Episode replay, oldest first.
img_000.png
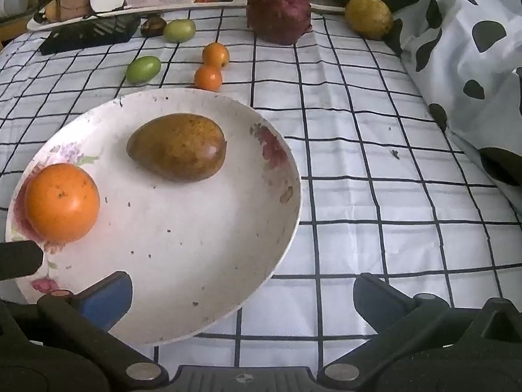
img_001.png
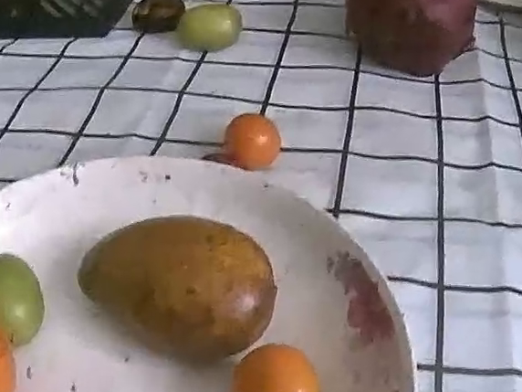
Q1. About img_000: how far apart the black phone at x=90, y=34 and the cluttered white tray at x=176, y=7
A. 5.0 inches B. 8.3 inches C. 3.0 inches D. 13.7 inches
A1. A

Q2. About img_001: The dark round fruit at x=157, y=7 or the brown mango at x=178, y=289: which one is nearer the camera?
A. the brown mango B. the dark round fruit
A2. A

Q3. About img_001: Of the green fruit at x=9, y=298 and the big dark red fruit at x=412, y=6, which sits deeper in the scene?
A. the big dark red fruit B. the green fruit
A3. A

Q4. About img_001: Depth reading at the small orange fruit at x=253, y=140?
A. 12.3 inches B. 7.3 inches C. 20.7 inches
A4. A

